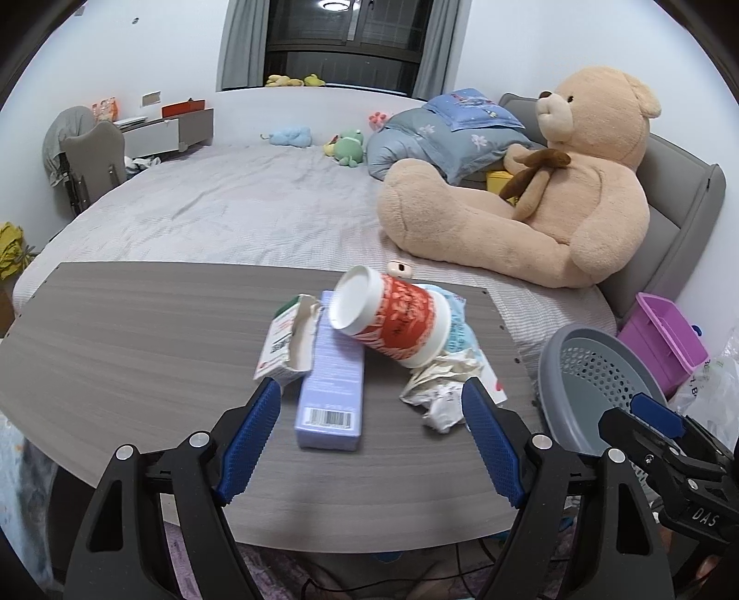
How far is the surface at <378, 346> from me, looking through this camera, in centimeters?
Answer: 21.8 centimeters
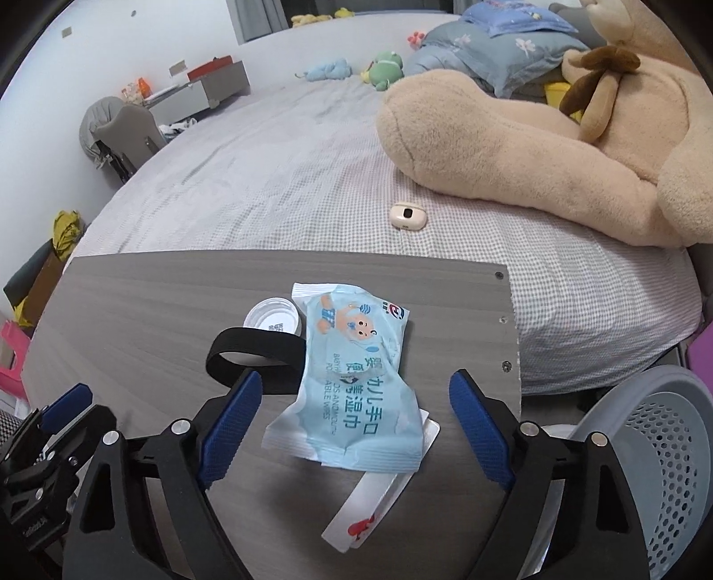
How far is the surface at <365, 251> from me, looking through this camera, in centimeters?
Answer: 36.0 centimeters
